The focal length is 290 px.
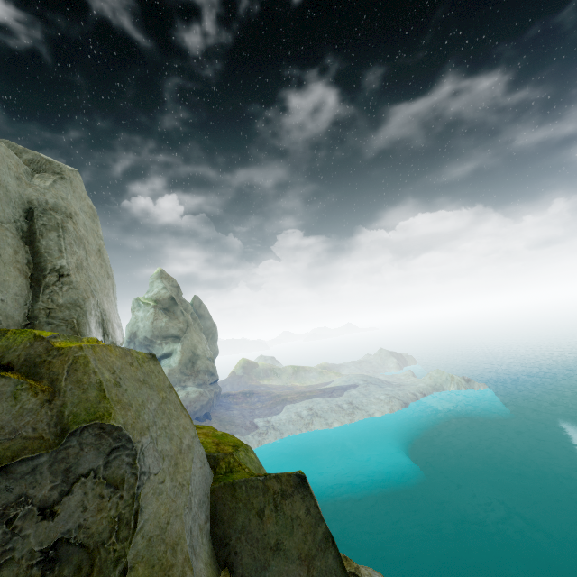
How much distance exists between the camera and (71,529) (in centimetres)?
559

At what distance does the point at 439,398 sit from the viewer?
5700cm

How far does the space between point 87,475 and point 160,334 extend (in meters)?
52.5

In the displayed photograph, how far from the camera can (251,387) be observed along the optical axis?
219 feet

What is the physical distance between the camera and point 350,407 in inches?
2019

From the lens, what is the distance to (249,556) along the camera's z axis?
799cm

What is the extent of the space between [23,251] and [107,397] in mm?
6419

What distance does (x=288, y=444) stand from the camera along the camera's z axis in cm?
4391

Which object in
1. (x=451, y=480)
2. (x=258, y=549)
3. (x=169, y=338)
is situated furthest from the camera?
(x=169, y=338)

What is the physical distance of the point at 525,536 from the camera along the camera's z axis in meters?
31.5

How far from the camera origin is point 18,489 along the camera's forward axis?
212 inches

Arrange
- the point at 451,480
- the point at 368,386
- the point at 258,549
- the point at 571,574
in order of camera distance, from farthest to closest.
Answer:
the point at 368,386 > the point at 451,480 > the point at 571,574 > the point at 258,549

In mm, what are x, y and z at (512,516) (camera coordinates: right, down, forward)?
(26986, 27420, 34750)

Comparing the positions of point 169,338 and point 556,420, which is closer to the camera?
point 169,338

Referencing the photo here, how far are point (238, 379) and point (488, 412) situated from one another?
2136 inches

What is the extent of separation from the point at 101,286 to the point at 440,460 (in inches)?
2178

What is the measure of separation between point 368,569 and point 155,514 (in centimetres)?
1110

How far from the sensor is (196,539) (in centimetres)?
720

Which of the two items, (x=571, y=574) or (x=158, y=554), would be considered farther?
(x=571, y=574)

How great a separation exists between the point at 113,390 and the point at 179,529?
358 cm

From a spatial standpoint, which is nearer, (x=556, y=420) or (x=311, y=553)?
(x=311, y=553)

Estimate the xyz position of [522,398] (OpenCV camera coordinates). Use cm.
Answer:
(5991, 2828, 7388)

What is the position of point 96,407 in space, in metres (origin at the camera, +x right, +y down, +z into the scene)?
(-4.32, 2.68, 6.48)
